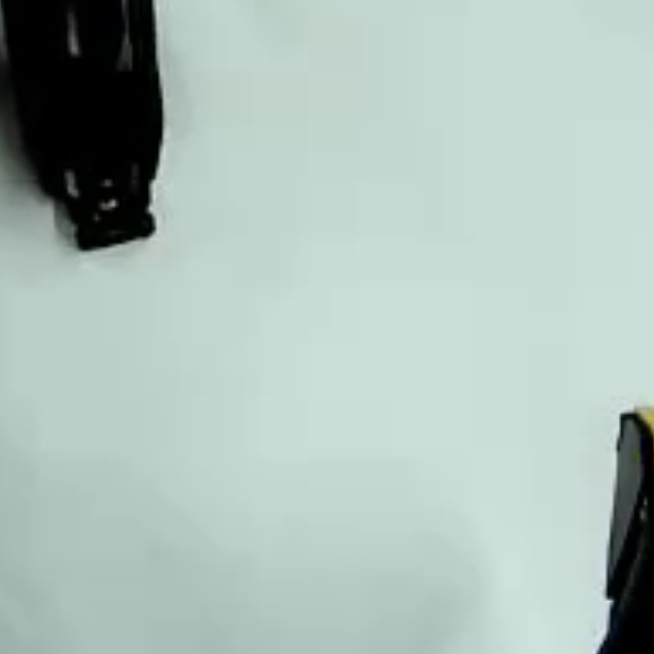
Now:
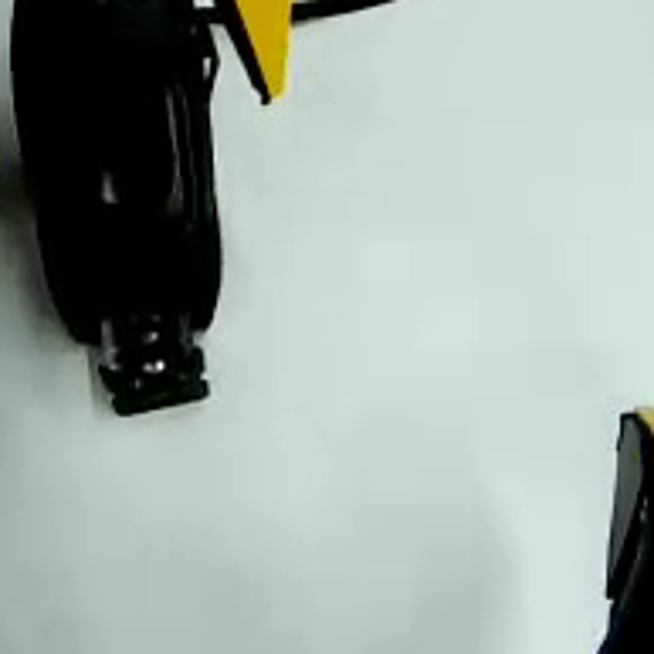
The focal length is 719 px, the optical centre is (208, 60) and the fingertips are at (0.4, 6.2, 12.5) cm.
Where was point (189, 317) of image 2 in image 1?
[138, 167]
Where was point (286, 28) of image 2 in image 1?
out of view
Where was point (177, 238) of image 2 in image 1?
[127, 87]
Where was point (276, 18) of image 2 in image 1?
out of view
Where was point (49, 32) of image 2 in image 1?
out of view
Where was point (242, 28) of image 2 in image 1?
out of view
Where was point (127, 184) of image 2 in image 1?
[88, 40]
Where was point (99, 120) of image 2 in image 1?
out of view
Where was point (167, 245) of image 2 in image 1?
[119, 90]
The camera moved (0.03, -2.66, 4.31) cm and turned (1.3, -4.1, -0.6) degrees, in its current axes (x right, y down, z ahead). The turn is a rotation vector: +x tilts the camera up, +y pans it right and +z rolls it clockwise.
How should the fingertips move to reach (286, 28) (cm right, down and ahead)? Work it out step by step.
In image 1: out of view, so can't triangulate
Depth ≈ 17.2 cm
Right of the camera = (x - centre x) * depth / focal length = (286 - 208) * 17.2 / 719 = 1.9 cm
Down from the camera = (y - centre y) * depth / focal length = (28 - 60) * 17.2 / 719 = -0.8 cm
From the fingertips = (right, down, depth) - fingertips = (1.9, -0.8, 17.2) - (0.4, 6.2, 12.5) = (1.5, -7.0, 4.7) cm
Between the fingers? no
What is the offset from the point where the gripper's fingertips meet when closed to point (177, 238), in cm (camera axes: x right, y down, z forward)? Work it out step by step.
In image 1: (127, 87)
Lens distortion: small
Without the rotation = (127, 87) rotated by (-1.3, 4.1, 0.6) degrees = (178, 103)
Disparity in y = 103 - 238 = -135 px
Pixels from centre = 103 - 60 = 43 px
Depth = (focal length * move down - pixels from centre * move ahead) / disparity = (719 * (-2.66) - 43 * 4.31) / (-135) = (-1912.54 - 185.33) / (-135) = -2097.87 / (-135) = 15.5 cm
Right of the camera = (x - centre x) * depth / focal length = (177 - 208) * 15.5 / 719 = -0.7 cm
Down from the camera = (y - centre y) * depth / focal length = (238 - 60) * 15.5 / 719 = 3.8 cm
From the fingertips = (right, down, depth) - fingertips = (-0.7, 3.8, 15.5) - (0.4, 6.2, 12.5) = (-1.1, -2.4, 3.0) cm
Between the fingers? no
